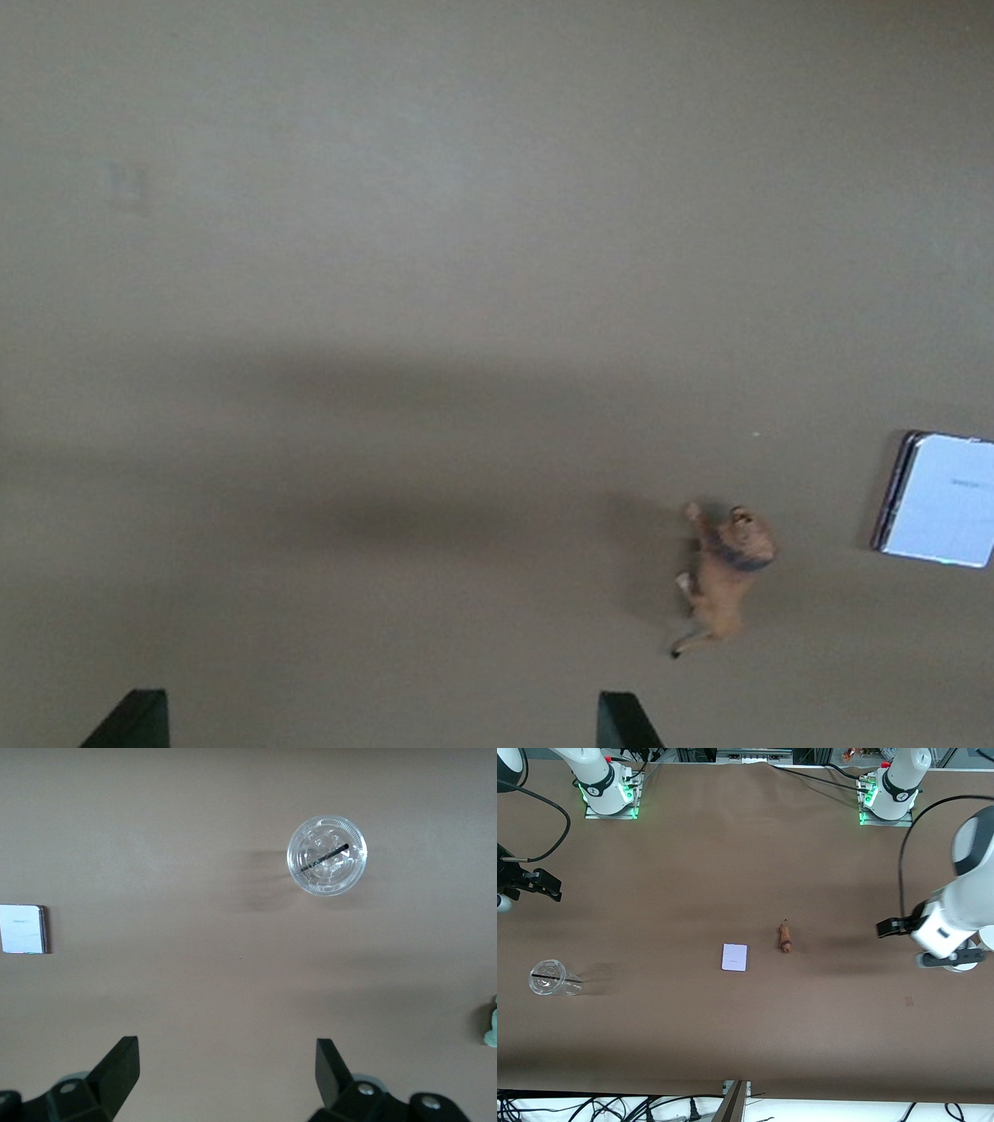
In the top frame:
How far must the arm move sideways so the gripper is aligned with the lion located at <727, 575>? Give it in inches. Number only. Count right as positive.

+7.5

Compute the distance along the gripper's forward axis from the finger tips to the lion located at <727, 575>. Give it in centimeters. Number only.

27.5

